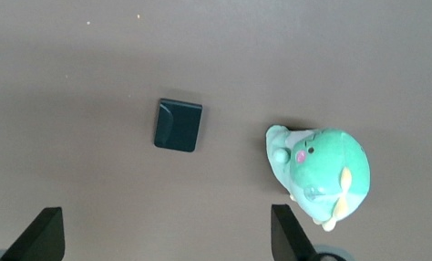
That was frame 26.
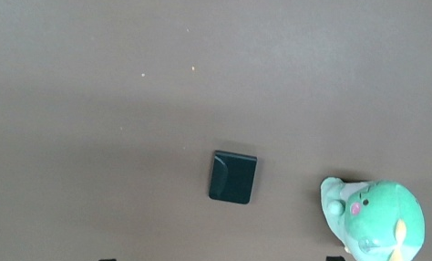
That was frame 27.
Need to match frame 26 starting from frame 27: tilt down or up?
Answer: down
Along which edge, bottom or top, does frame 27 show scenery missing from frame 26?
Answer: top
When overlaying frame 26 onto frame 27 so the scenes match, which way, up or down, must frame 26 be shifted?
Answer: down
